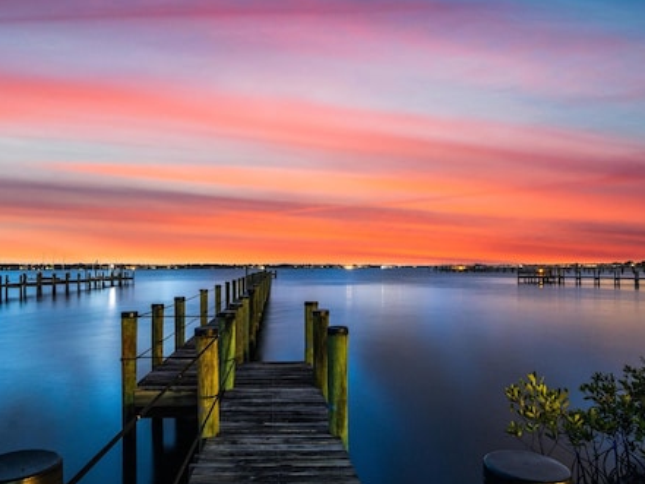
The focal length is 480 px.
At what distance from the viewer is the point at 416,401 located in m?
15.0

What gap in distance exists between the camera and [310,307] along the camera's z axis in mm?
12656

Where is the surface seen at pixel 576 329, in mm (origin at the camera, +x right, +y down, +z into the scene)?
(14903, 5304, 29882)

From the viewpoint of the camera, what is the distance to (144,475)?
9168 mm

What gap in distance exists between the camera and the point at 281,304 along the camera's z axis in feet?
149

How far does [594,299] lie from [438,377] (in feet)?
143

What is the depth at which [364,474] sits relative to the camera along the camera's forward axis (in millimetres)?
9946

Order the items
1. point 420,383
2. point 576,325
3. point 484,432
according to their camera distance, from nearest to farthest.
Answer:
point 484,432 → point 420,383 → point 576,325

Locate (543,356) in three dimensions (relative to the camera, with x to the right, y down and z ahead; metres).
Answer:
(9.59, 5.09, 21.98)

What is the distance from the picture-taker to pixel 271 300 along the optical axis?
51919 millimetres

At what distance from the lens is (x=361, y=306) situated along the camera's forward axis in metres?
46.6

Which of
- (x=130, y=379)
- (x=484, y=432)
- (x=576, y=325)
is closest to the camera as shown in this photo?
(x=130, y=379)

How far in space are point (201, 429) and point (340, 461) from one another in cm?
177

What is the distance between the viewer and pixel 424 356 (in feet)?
72.5

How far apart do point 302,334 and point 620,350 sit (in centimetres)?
1527

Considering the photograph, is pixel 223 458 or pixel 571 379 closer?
pixel 223 458

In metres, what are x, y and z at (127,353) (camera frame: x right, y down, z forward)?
(-3.79, 2.18, 8.94)

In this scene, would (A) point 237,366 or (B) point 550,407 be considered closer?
(B) point 550,407

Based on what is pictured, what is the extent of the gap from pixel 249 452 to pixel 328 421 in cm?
157

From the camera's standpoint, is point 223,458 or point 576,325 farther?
point 576,325

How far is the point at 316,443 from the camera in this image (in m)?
6.17

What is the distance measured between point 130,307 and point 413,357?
95.1 feet

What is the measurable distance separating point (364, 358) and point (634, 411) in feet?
48.4
